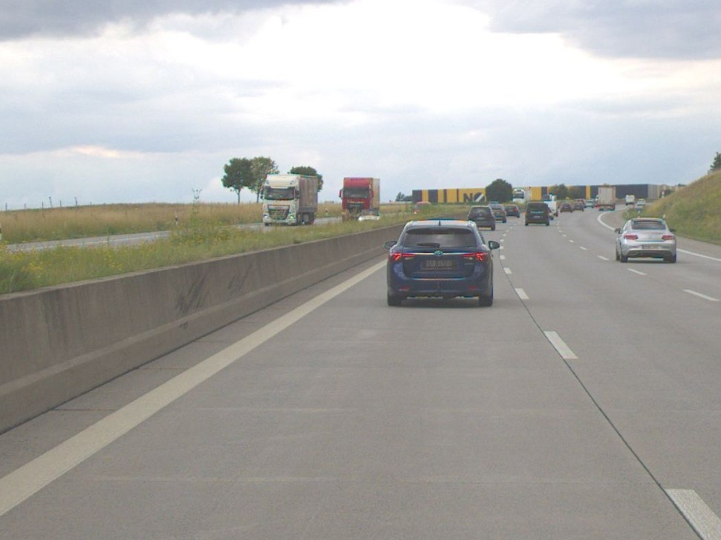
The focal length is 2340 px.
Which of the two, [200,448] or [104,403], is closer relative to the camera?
[200,448]

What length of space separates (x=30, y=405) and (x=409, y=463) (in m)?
3.61

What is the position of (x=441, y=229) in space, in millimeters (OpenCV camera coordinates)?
(1278, -640, 36911)

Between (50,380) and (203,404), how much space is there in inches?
61.6

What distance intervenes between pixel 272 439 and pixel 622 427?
267 cm

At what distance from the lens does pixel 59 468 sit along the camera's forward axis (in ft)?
46.5

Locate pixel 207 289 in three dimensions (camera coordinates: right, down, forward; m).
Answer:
(-1.88, 0.24, 28.83)

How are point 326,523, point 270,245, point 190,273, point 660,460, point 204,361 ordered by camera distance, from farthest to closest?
point 270,245, point 190,273, point 204,361, point 660,460, point 326,523

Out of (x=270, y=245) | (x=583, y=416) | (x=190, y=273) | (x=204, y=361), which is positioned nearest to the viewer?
(x=583, y=416)

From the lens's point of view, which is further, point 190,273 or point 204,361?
point 190,273

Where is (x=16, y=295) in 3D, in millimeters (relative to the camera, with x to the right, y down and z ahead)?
(-2620, 195, 17978)

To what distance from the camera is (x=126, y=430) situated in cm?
1672

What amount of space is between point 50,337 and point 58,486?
4870 millimetres

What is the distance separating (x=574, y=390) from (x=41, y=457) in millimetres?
6884

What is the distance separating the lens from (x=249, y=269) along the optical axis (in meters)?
34.0

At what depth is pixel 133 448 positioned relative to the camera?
15282 mm

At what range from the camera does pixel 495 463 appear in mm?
14539

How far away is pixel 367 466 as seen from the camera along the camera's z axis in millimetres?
14313

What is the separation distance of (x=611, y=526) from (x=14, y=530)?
2.93 m

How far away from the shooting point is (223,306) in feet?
98.9

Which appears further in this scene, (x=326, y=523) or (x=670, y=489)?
(x=670, y=489)

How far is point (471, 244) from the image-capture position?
3720 cm

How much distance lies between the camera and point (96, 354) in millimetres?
20238
